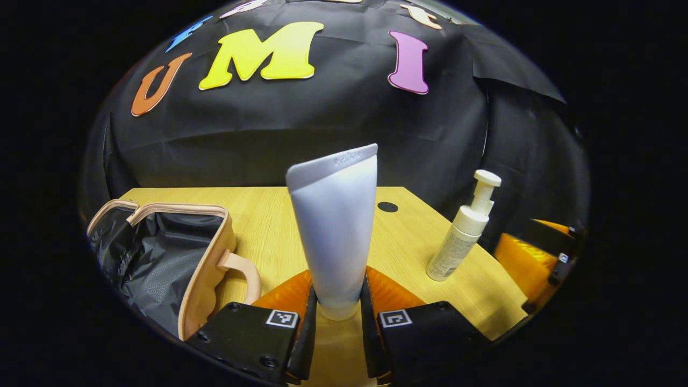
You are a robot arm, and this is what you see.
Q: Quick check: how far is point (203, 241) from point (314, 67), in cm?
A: It comes to 49.7 cm.
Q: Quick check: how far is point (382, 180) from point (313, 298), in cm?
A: It comes to 47.1 cm.
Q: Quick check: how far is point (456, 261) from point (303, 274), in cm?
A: It comes to 18.0 cm.
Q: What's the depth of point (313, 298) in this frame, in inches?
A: Around 3.6 in.
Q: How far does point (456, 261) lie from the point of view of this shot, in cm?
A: Estimated at 16.4 cm.
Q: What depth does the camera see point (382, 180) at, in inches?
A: It's roughly 20.5 in from the lens.
